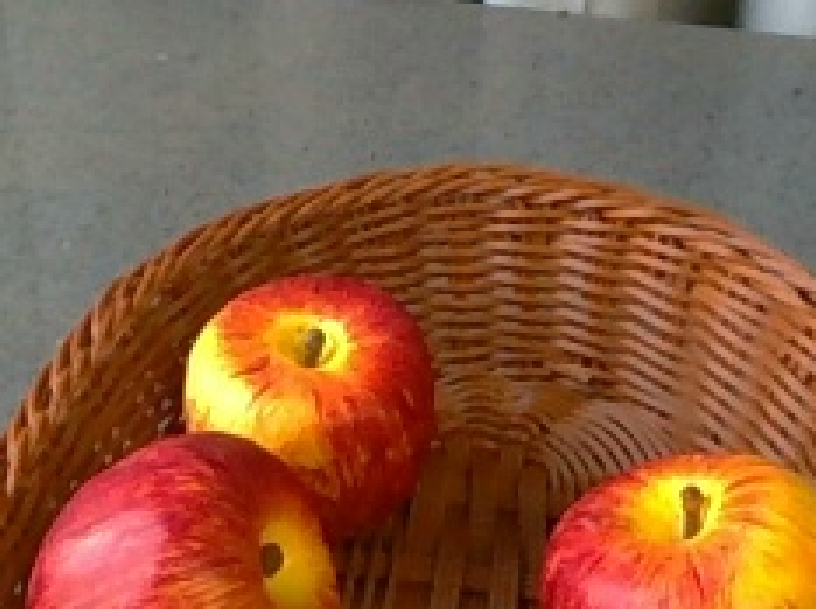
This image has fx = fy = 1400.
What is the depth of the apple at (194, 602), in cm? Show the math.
Physical size ≈ 6.9 cm
Edges: (26, 602), (337, 602)
Size in the image = 337 - 26 = 311 px
Distance = focal length * physical size / size in the image = 1400 * 6.9 / 311 = 31.1 cm
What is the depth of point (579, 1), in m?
0.70
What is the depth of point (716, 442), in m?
0.42
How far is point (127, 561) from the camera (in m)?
0.30
